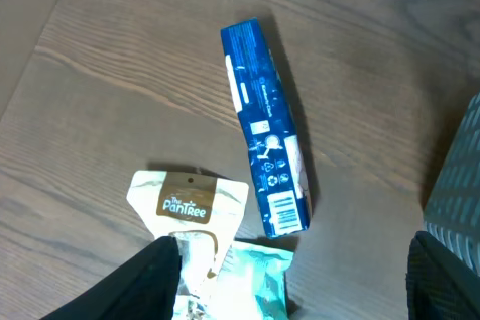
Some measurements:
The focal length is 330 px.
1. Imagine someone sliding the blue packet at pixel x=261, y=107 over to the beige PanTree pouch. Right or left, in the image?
left
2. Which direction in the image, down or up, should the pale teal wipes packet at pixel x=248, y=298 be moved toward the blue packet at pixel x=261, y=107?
up
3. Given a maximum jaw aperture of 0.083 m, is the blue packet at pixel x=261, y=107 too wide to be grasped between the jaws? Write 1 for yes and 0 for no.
0
